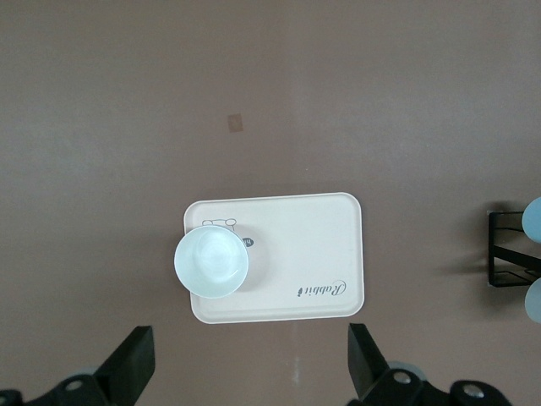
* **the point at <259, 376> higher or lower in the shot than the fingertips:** lower
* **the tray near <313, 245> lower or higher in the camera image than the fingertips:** higher
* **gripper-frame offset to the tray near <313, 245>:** 8.0 cm right / 4.2 cm down / 40.9 cm forward
